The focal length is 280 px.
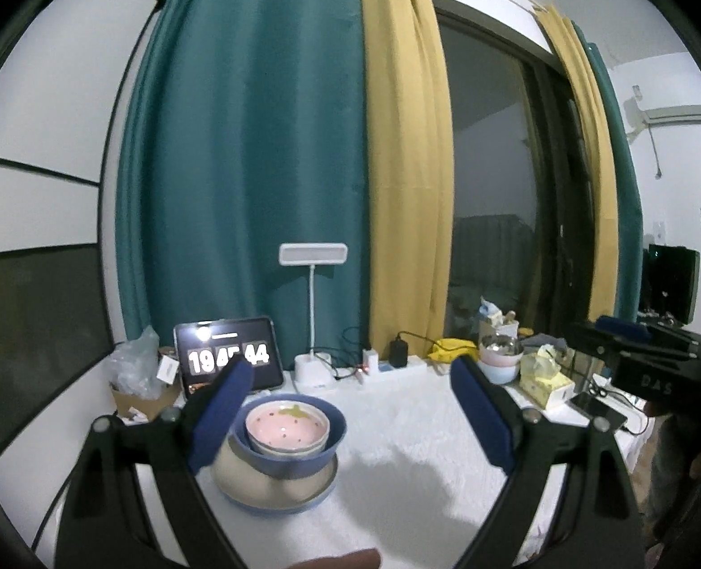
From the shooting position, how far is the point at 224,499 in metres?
0.275

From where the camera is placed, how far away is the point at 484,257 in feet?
4.081

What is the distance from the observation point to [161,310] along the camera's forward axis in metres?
0.585

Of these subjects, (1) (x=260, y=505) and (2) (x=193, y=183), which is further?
(2) (x=193, y=183)

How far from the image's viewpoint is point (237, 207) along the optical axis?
61.5cm

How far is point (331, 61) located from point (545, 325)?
1.452 meters

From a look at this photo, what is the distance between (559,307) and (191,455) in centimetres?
144.6

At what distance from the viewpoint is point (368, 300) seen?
0.771m

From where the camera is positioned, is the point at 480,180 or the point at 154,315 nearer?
the point at 154,315

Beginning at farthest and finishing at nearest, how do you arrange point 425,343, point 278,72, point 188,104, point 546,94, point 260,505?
1. point 546,94
2. point 425,343
3. point 278,72
4. point 188,104
5. point 260,505

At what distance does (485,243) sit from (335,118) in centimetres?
95.6

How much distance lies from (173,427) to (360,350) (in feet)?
2.342

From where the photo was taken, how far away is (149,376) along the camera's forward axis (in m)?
0.408

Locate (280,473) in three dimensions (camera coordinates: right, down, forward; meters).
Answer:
(-0.095, 0.257, 0.300)

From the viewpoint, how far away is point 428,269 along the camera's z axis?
0.699m

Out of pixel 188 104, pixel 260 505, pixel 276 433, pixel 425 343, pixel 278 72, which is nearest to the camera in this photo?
pixel 260 505

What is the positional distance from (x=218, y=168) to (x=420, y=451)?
0.744 meters

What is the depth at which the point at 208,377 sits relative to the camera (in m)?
0.533

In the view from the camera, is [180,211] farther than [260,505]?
Yes

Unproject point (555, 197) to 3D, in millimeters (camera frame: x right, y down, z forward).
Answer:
(994, -421, 1016)

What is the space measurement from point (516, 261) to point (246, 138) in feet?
4.592

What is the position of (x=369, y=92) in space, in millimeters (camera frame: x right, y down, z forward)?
(52, -509, 600)

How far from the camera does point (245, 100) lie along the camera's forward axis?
1.792 feet
